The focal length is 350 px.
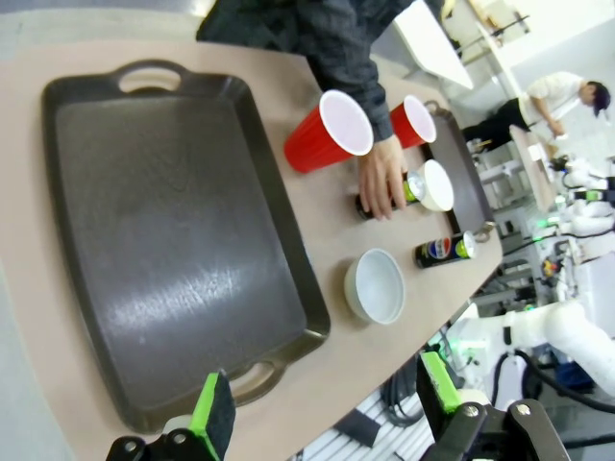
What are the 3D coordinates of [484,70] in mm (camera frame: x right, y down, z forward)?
(1640, -1487, 2545)

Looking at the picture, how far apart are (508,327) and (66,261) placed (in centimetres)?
105.1

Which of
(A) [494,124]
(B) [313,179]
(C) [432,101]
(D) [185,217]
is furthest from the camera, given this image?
(A) [494,124]

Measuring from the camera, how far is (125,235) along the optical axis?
33.3 centimetres

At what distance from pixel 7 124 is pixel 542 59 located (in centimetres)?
365.2

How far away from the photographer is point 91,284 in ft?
0.982

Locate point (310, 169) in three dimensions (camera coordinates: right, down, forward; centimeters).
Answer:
(1.6, -10.2, 51.3)

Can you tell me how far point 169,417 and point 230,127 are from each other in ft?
1.214

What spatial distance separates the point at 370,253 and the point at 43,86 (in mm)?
502

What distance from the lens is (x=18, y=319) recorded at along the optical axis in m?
0.242

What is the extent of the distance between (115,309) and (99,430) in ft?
0.420

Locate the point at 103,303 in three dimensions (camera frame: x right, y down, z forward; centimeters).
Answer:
(-19.4, 6.4, 30.4)

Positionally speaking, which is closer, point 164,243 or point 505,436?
point 505,436

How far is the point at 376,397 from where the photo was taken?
723 millimetres

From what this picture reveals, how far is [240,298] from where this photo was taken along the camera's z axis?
1.349 ft

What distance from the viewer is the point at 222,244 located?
0.410 m

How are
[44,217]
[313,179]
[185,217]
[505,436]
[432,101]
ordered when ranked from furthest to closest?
[432,101] → [313,179] → [185,217] → [44,217] → [505,436]

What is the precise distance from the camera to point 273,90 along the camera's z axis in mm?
549

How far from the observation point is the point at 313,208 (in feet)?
1.736

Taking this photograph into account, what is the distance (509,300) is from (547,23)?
103.80 inches

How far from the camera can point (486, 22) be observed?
249.0 centimetres

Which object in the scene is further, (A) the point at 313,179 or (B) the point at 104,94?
(A) the point at 313,179
